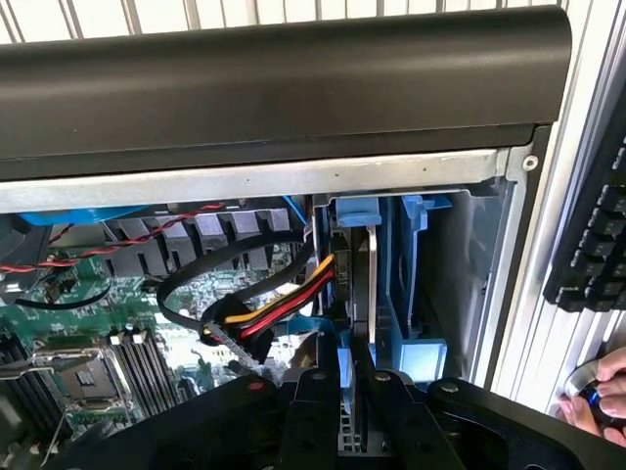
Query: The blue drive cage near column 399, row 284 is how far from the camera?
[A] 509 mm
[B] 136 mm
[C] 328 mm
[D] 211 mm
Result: [D]
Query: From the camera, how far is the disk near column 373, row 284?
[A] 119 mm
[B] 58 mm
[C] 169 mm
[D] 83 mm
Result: [C]
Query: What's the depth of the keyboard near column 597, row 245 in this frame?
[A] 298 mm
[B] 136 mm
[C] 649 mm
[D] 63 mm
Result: [A]
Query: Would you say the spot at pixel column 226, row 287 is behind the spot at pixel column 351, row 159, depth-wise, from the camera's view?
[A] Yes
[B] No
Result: [A]
